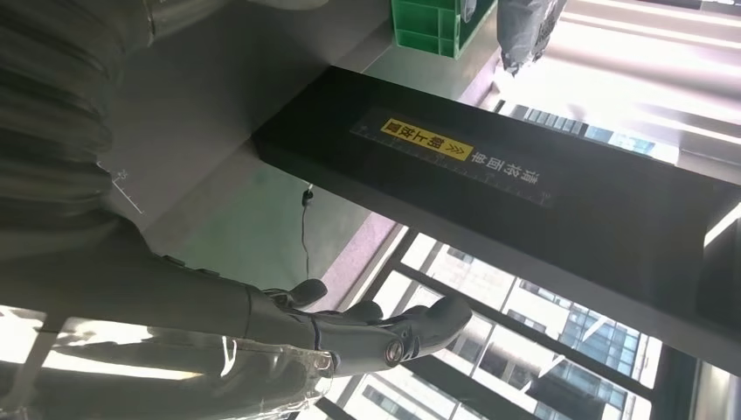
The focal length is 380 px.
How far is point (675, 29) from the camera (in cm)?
217.7
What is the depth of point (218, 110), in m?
0.31
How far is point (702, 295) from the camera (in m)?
0.22
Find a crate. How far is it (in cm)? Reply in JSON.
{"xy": [431, 28], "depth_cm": 49.1}
